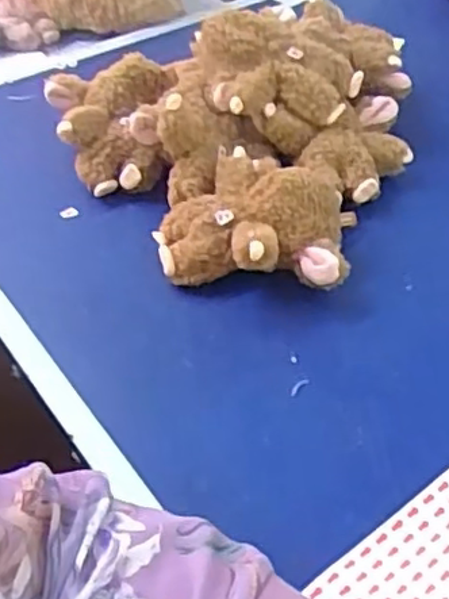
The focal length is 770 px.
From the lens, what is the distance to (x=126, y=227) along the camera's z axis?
610mm

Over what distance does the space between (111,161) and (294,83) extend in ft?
0.53

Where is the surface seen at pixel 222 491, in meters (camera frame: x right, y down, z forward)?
(-0.001, 0.113, 0.454)

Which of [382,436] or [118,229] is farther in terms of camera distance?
[118,229]

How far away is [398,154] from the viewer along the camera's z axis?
638mm

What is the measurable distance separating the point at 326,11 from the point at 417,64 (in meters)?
0.15

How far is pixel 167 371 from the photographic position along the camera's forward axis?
517 mm

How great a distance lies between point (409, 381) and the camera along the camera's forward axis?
1.643 feet

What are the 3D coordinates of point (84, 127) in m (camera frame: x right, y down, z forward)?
(-0.111, -0.137, 0.624)

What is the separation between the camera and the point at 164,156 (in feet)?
2.04

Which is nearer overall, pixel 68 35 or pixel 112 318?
pixel 112 318

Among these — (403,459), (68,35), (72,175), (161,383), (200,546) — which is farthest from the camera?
(68,35)

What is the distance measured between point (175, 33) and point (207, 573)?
25.17 inches

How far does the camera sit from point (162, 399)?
502 mm

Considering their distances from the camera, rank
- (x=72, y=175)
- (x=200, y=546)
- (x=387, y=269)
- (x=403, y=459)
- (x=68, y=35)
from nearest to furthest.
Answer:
(x=200, y=546) → (x=403, y=459) → (x=387, y=269) → (x=72, y=175) → (x=68, y=35)

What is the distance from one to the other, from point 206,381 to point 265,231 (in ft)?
0.36

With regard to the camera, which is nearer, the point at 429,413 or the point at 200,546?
the point at 200,546

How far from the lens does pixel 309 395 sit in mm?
499

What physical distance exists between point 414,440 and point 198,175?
26.3 centimetres

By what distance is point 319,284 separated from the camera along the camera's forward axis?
54.1 centimetres

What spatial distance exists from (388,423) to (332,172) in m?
0.23

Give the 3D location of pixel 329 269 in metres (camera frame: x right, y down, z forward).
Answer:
(0.073, -0.021, 0.534)

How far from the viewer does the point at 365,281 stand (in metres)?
0.57
